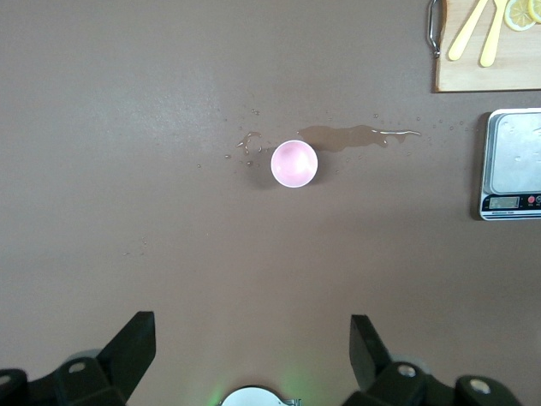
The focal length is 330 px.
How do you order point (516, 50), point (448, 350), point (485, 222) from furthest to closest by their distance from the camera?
point (448, 350)
point (485, 222)
point (516, 50)

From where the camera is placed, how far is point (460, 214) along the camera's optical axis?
643mm

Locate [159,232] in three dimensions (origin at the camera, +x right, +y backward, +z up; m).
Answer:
(-0.219, -0.658, -0.059)

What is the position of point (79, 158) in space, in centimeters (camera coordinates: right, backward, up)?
(-36.3, -63.0, 8.4)

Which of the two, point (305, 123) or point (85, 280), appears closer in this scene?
point (305, 123)

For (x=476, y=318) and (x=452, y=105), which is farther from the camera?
(x=476, y=318)

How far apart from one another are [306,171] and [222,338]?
397 mm

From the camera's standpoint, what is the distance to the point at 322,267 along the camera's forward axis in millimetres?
668

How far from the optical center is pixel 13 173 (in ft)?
2.089

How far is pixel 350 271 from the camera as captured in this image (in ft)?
2.192

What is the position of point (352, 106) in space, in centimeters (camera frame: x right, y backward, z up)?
(14.9, -60.6, 17.6)

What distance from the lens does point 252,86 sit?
60.2 cm

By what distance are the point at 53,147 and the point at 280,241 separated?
466 mm

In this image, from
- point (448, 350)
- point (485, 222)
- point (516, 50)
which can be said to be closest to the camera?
point (516, 50)

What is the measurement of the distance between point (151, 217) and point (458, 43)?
0.638m

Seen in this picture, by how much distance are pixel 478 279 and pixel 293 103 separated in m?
0.517

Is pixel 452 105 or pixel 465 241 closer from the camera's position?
pixel 452 105

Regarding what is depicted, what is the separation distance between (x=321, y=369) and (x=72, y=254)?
1.886 ft

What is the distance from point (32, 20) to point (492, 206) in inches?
35.18

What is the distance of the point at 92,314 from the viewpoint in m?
0.695

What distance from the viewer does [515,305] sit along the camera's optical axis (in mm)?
679

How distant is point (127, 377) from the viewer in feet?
0.409

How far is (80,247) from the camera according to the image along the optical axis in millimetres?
665
